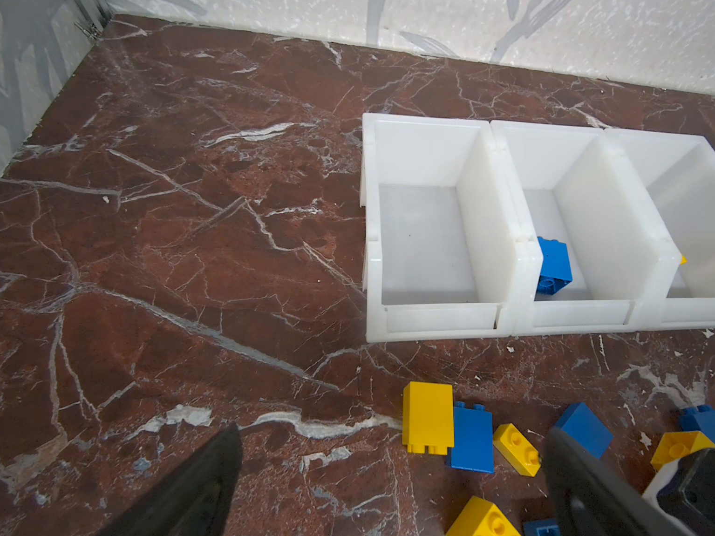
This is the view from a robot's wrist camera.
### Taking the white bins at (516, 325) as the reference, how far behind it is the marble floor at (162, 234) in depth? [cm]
6.8 centimeters

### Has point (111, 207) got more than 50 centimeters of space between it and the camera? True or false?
false

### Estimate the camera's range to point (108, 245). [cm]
30.2 centimeters

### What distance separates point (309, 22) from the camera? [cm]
48.0 centimeters

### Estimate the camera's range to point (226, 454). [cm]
9.3 centimeters

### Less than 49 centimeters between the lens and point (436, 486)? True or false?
true

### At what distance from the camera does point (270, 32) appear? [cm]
47.6 centimeters

